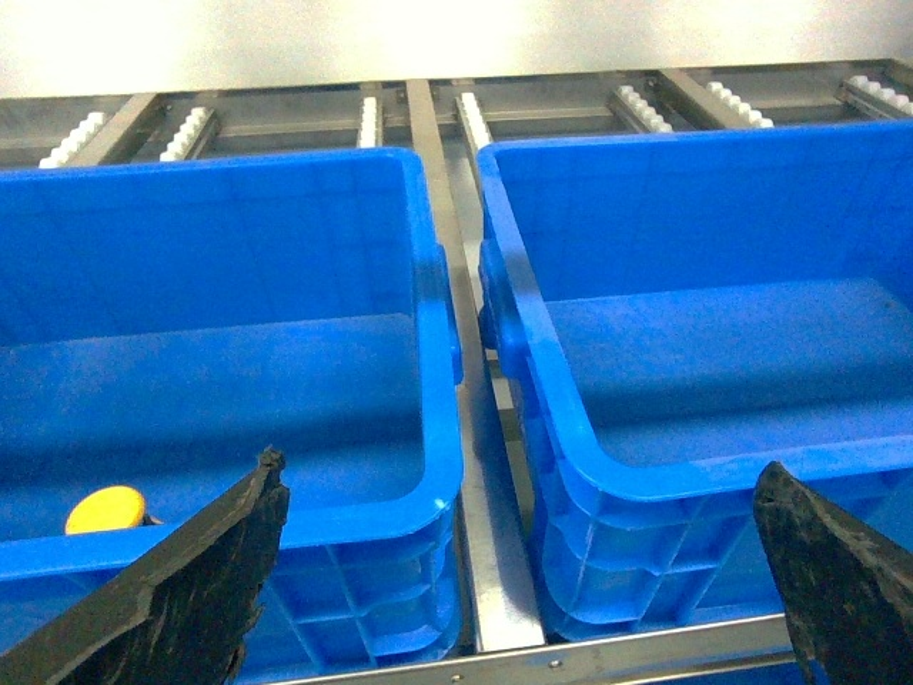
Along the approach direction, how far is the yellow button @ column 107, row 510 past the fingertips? It's 0.143 m.
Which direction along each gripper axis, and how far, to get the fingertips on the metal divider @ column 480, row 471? It's 0.004 m left, 0.196 m down and 0.229 m forward in the gripper's frame.
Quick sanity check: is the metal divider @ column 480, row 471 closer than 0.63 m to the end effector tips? Yes
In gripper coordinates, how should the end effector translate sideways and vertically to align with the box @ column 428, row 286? The in-plane displacement from the gripper axis to the box @ column 428, row 286 amounts to 0.034 m left and 0.053 m down.
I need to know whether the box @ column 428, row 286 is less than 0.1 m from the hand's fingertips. No
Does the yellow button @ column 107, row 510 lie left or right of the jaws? From what I can see, left.
